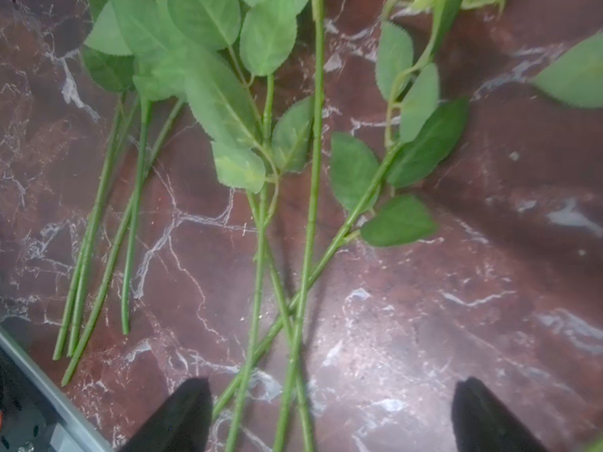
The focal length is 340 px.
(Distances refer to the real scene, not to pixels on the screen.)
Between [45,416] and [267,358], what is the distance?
0.249 metres

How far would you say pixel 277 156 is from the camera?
217 mm

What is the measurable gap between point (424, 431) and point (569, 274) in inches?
4.58

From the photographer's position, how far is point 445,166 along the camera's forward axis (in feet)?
0.629

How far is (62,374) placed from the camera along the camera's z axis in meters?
0.352

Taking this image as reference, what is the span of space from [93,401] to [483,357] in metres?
0.333

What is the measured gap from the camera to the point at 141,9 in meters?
0.232

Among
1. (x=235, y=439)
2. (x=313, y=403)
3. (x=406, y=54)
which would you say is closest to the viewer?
(x=406, y=54)

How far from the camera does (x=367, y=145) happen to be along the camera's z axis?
213mm

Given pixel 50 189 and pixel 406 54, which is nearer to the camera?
pixel 406 54

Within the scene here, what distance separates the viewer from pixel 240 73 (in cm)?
21.7

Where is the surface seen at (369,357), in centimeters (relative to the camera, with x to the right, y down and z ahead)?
(4.3, 7.7, 21.5)

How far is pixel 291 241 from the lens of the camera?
9.44 inches

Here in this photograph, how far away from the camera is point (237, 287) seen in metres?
0.261

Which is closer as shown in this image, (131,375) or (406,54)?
(406,54)

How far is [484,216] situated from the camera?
0.183 m

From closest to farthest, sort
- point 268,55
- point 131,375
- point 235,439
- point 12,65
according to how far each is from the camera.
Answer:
point 268,55, point 235,439, point 131,375, point 12,65

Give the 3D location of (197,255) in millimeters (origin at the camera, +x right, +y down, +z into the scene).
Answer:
(-81, 21, 277)

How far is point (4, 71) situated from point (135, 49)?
26.8 centimetres

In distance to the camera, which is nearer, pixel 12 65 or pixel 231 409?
pixel 231 409

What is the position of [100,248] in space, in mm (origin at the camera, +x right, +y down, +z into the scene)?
(-183, 18, 328)

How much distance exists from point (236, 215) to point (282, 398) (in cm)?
12.3

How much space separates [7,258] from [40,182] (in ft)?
0.302
